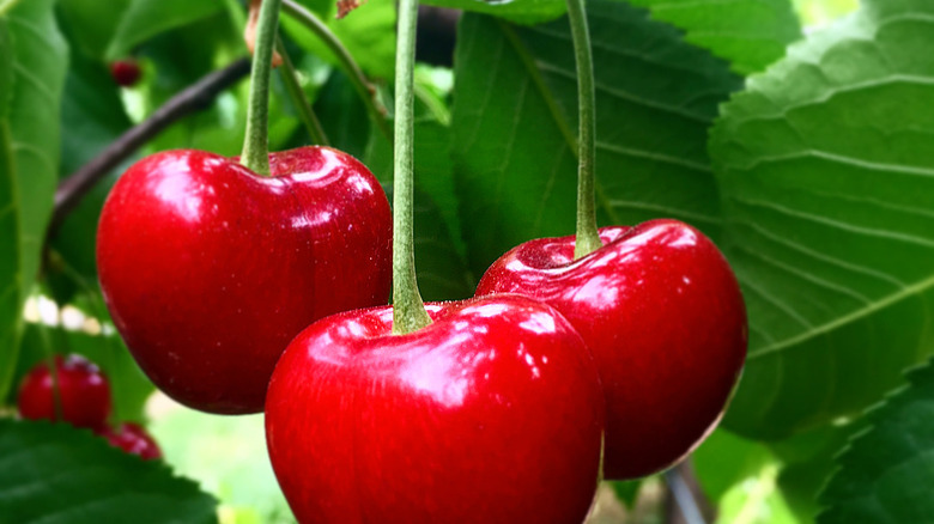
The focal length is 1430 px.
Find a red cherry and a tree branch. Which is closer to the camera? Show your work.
Red cherry: pixel (236, 264), depth: about 12.3 cm
Tree branch: pixel (143, 135), depth: about 20.7 cm
Comparison: 12.3 < 20.7
Answer: red cherry
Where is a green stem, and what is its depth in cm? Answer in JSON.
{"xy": [299, 97], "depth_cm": 14.9}
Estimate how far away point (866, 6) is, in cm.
14.2
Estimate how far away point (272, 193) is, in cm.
12.5
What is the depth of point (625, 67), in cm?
15.2
